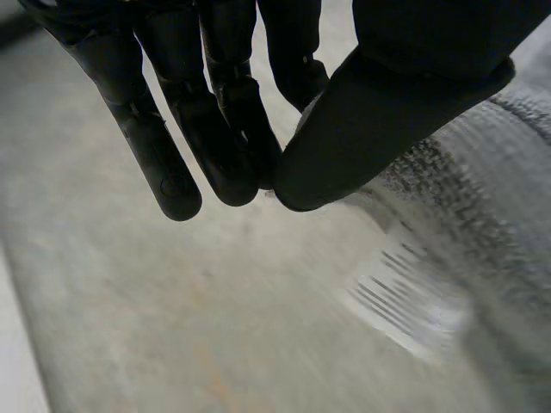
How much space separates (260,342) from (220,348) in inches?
2.37

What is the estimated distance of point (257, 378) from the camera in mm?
474

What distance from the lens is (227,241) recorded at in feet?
1.919

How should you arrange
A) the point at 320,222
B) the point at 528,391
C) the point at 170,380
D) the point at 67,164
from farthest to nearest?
1. the point at 67,164
2. the point at 320,222
3. the point at 170,380
4. the point at 528,391

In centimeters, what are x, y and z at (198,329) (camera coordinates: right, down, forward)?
(-12.0, 18.5, 52.0)

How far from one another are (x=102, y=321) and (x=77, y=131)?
0.480m

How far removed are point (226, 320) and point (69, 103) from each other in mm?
712

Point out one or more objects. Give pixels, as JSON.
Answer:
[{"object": "white label", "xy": [405, 301]}, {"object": "towel", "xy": [498, 223]}]

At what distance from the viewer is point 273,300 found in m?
0.523

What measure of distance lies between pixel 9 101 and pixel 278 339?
953mm

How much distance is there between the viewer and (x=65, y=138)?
78.9 cm

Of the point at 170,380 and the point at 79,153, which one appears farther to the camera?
the point at 79,153

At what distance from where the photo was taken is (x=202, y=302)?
0.539 metres

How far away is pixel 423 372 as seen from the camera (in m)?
0.446

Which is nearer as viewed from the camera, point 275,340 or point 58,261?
point 275,340

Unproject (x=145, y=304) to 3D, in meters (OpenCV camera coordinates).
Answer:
(-0.216, 0.156, 0.553)

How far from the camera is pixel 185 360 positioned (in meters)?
0.499

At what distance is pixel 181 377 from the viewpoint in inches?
19.25
